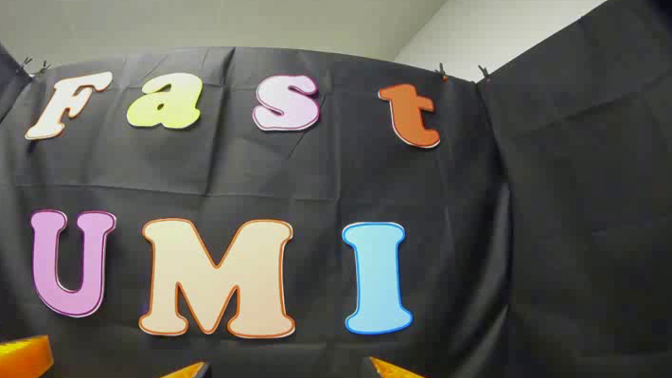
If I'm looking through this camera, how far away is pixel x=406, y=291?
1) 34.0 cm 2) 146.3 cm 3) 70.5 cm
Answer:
3
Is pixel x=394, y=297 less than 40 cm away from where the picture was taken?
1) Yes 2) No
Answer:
2
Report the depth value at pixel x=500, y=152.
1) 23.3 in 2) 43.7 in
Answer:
2
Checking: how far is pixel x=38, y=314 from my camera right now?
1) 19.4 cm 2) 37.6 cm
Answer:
2
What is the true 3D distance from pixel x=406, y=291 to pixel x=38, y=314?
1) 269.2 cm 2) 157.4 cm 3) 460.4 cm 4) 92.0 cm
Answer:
4
